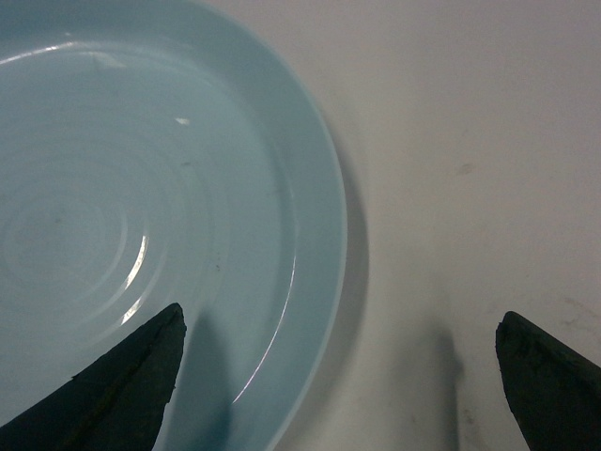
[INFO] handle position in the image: handle not found
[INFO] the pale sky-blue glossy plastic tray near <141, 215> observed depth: 5 inches
